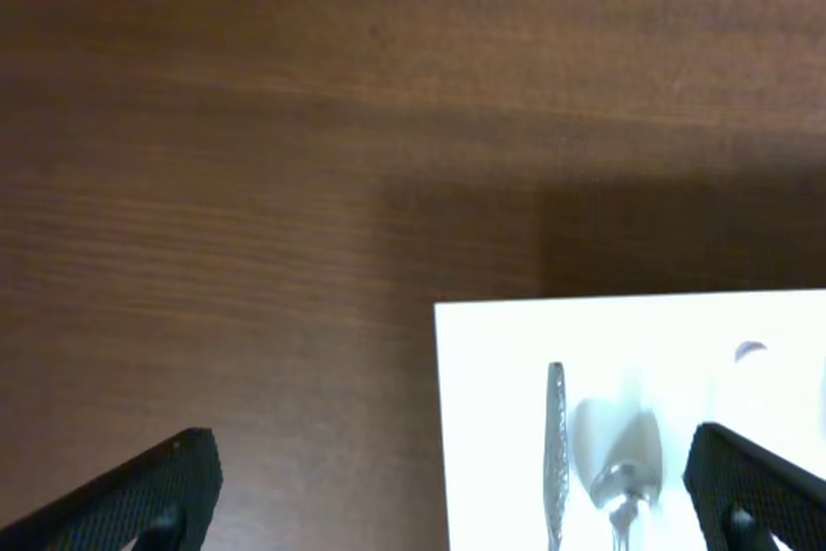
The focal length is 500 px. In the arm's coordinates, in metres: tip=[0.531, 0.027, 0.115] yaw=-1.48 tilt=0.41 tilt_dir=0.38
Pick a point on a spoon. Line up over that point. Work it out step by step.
Spoon: pixel (624, 489)
Where the gripper would land: (481, 362)
Gap right in the image ≈ 0.060 m
Gap up in the image ≈ -0.065 m
Image right, in the arm's axes = (cos(yaw), sin(yaw)) = (cos(-1.48), sin(-1.48)) = (0.091, -0.996)
Image up, in the arm's axes = (-sin(yaw), cos(yaw)) = (0.996, 0.091)
Move = gap right * image right + gap up * image up = 0.060 * (0.091, -0.996) + (-0.065) * (0.996, 0.091) = (-0.059, -0.066) m
Target = tip + move = (0.531, 0.027) + (-0.059, -0.066) = (0.472, -0.039) m
Distance to move = sqrt((-0.059)^2 + (-0.066)^2) = 0.089 m
Already lined up (within 0.02 m)? 0.089 >= 0.02, so no
